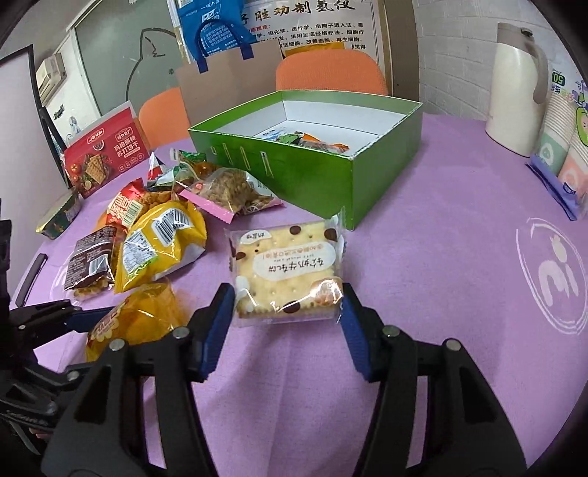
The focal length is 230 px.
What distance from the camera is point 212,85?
687mm

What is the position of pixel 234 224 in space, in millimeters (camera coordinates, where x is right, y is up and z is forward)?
(-49, 7, 221)

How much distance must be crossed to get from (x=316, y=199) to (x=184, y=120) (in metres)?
0.869

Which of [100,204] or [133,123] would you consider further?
[133,123]

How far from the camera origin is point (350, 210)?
171mm

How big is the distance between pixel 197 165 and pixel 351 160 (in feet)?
0.547

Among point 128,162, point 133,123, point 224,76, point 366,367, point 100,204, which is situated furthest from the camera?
point 224,76

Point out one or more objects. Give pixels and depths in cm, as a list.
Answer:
- green box [312,173]: 17.3 cm
- cracker pack [287,272]: 12.3 cm

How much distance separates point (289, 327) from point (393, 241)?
0.346ft

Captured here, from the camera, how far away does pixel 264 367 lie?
120mm

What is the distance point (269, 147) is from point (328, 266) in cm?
12.2

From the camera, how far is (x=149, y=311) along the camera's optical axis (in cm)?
12.1

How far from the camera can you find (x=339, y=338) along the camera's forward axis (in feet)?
0.411

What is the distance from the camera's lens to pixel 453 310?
11.5 cm

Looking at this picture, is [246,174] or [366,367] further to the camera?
[246,174]

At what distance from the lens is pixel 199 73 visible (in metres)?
0.656

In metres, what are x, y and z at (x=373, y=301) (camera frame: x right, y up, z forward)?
(0.060, -0.047, 0.138)

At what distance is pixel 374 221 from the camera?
18.8cm
